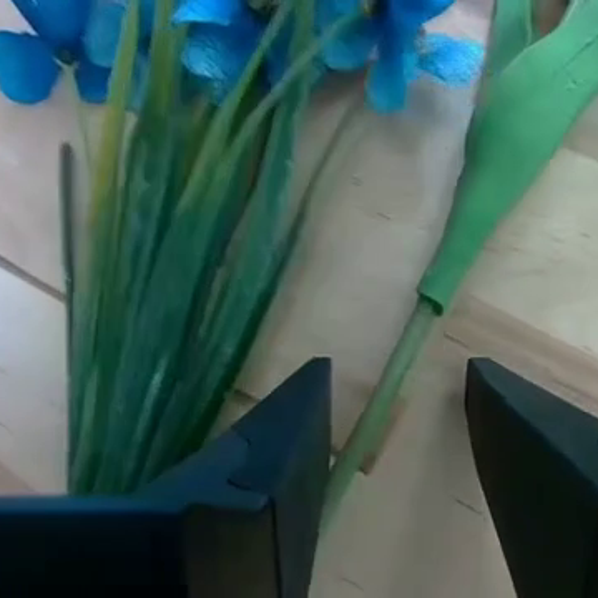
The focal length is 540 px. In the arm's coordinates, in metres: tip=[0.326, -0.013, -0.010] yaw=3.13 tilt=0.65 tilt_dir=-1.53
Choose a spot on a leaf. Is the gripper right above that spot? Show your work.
Leaf: pixel (497, 183)
Spot straight below the gripper: (411, 390)
Offset right in the image ~ 0.018 m
Offset up in the image ~ 0.040 m
Image right, in the arm's axes = (cos(yaw), sin(yaw)) = (cos(3.13), sin(3.13)) = (-1.000, 0.012)
Image up, in the arm's axes = (-sin(yaw), cos(yaw)) = (-0.012, -1.000)
Move = offset right * image right + offset up * image up = 0.018 * (-1.000, 0.012) + 0.040 * (-0.012, -1.000) = (-0.018, -0.040) m
New position = tip + move = (0.326, -0.013) + (-0.018, -0.040) = (0.308, -0.053) m
Length of the move = sqrt((-0.018)**2 + (-0.040)**2) = 0.044 m
Lined up (within 0.02 m)? 0.044 >= 0.02, so no
